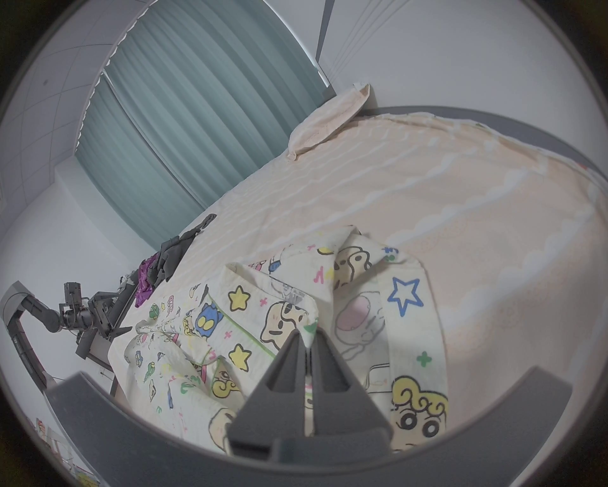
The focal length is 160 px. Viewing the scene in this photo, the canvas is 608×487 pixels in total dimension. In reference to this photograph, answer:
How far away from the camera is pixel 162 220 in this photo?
6.094 ft

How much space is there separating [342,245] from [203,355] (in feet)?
0.60

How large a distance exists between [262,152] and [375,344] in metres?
1.66

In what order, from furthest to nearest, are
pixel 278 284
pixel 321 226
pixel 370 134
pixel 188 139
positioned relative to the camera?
1. pixel 188 139
2. pixel 370 134
3. pixel 321 226
4. pixel 278 284

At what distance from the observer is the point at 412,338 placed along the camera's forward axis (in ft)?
0.26

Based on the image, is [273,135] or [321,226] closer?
[321,226]

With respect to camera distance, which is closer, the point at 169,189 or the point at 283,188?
the point at 283,188

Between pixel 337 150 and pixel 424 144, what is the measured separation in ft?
0.79

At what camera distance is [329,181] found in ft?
0.94

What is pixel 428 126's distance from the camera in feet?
0.74

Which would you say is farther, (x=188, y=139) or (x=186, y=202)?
(x=186, y=202)

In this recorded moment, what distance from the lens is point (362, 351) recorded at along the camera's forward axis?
8.9 cm

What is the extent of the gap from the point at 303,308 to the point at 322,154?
461mm

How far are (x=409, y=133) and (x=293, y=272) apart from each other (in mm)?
357

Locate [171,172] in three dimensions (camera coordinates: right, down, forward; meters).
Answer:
(-1.472, -0.800, 1.434)

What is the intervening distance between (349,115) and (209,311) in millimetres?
694

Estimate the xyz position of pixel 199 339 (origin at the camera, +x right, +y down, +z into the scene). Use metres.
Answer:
(-0.118, 0.109, 0.153)

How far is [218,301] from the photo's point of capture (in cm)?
13.5

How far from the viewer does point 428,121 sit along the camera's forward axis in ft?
0.73

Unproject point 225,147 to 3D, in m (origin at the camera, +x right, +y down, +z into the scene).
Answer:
(-0.750, -0.923, 1.351)

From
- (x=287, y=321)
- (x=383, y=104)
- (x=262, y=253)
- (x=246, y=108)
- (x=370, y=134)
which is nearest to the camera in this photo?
(x=287, y=321)

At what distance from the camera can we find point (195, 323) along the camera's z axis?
13.5 centimetres

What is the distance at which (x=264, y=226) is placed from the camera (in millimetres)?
303
